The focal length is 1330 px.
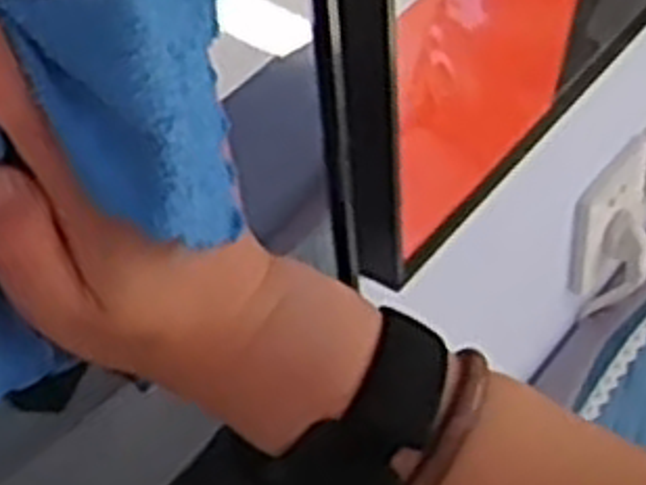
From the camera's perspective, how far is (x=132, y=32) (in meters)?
0.329

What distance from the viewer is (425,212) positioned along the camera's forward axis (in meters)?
1.591

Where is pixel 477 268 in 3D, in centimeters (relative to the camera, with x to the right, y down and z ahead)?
(15.5, 2.6, 131.4)

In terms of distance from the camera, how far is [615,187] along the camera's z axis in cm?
90.2

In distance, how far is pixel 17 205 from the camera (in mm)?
359

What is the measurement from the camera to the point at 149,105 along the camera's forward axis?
13.32 inches

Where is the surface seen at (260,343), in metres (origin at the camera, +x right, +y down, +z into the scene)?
(-0.019, 0.031, 0.404)

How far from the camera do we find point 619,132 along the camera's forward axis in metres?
1.177

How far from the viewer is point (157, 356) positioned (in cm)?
39.9

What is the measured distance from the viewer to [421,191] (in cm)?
159.5

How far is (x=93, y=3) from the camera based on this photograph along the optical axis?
0.326 metres

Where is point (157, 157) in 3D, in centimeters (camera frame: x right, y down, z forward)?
(-4.2, -2.2, 34.5)
